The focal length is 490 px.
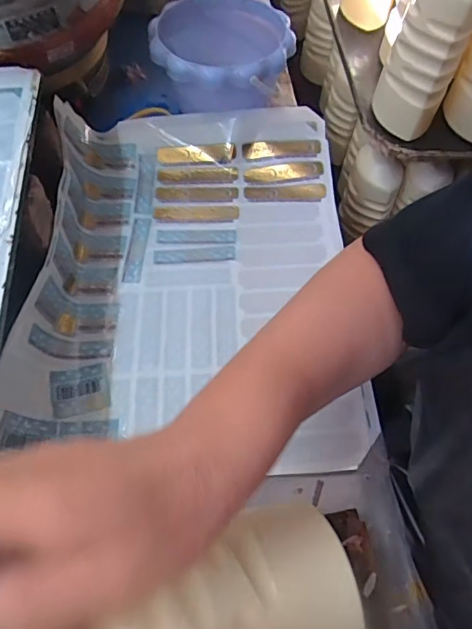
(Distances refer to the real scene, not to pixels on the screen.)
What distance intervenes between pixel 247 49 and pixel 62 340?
386 mm

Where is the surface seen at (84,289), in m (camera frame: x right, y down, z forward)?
(-0.148, -0.025, 0.500)

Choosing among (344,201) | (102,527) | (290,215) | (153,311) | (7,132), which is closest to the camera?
(102,527)

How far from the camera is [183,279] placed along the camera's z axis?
1.652 ft

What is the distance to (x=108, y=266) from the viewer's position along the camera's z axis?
1.688ft

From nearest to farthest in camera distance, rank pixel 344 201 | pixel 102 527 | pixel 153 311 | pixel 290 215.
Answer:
pixel 102 527 → pixel 153 311 → pixel 290 215 → pixel 344 201

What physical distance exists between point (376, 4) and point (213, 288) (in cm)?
53.2

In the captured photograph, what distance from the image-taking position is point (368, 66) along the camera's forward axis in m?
0.67

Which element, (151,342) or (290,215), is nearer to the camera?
(151,342)

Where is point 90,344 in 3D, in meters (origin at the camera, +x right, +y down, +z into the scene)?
(-0.134, 0.027, 0.472)

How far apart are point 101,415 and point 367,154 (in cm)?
49.4

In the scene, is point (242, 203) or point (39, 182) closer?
point (39, 182)

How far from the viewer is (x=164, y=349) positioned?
1.533ft

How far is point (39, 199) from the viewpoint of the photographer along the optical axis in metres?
0.43

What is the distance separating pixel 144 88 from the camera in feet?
2.12

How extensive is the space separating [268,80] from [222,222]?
0.16 meters

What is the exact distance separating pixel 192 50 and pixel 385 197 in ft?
1.05

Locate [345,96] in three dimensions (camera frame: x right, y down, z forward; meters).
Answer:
(0.188, -0.374, 0.815)

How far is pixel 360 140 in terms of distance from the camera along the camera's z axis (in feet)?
2.47

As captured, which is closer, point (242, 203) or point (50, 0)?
point (50, 0)

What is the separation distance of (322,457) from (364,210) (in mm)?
426

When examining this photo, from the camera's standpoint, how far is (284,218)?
542mm

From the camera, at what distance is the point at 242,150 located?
567 mm
